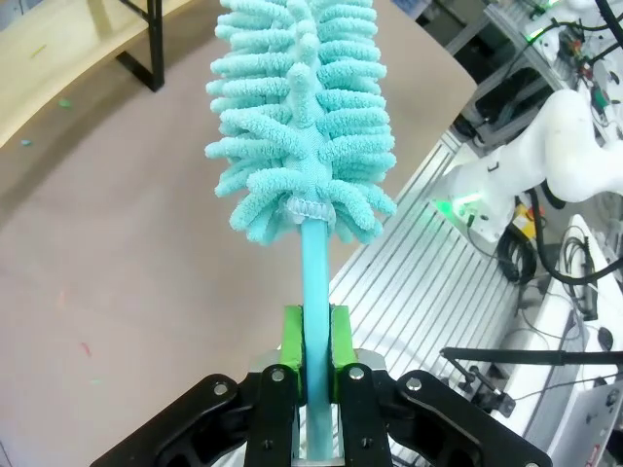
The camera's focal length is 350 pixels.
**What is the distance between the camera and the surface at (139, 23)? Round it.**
33 centimeters

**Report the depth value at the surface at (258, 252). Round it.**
50 centimeters

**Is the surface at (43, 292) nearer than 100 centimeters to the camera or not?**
yes

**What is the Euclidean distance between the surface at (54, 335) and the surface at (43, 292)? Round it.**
6 centimeters

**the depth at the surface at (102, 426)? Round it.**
40 centimeters

